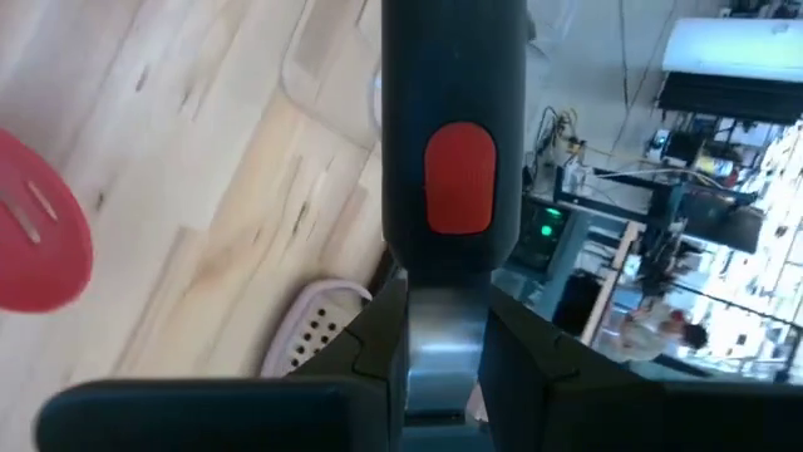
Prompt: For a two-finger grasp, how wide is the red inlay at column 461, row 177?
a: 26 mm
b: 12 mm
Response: b

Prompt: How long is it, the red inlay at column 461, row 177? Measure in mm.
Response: 19 mm

